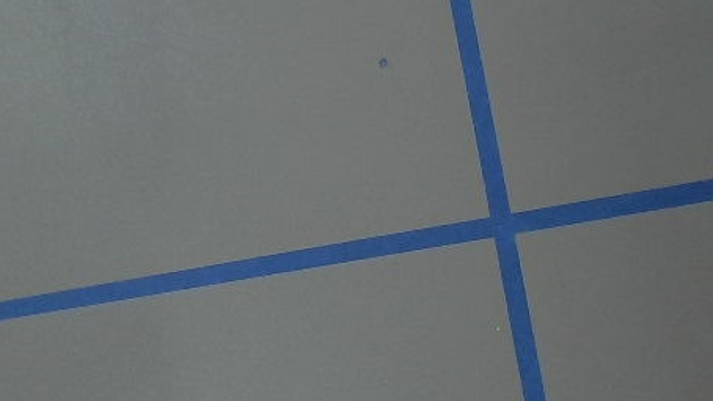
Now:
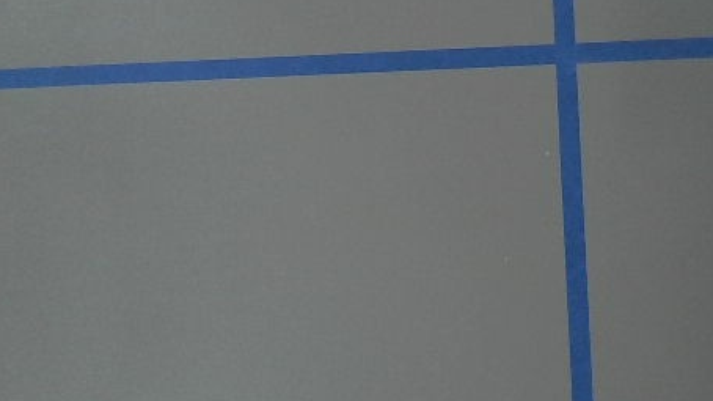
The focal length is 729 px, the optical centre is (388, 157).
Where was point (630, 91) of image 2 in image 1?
[573, 257]
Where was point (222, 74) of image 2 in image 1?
[178, 285]
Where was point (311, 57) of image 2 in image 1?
[258, 258]
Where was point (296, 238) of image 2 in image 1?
out of view
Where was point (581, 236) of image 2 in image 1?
out of view
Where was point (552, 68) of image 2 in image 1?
[490, 241]
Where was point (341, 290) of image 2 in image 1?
out of view
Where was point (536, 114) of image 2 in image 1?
[481, 289]
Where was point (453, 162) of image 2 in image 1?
[406, 347]
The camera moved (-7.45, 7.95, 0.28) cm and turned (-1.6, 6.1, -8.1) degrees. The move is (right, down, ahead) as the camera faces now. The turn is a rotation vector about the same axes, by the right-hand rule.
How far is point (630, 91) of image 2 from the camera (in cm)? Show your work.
Same point in image 1: (573, 257)
Lens distortion: small
Corrected for the turn = (573, 257) rotated by (1.6, -6.1, 8.1) degrees = (478, 254)
Disparity in y = 254 - 91 = 163 px
Pixels from centre = 254 - 157 = 97 px
Depth = (focal length * move down - pixels from centre * move ahead) / disparity = (729 * 7.95 - 97 * 0.28) / 163 = (5795.55 - 27.16) / 163 = 5768.39 / 163 = 35.4 cm
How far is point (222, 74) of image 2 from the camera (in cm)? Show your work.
Same point in image 1: (178, 285)
Lens distortion: small
Corrected for the turn = (178, 285) rotated by (1.6, -6.1, 8.1) degrees = (77, 231)
Disparity in y = 231 - 74 = 157 px
Pixels from centre = 231 - 157 = 74 px
Depth = (focal length * move down - pixels from centre * move ahead) / disparity = (729 * 7.95 - 74 * 0.28) / 157 = (5795.55 - 20.72) / 157 = 5774.83 / 157 = 36.8 cm
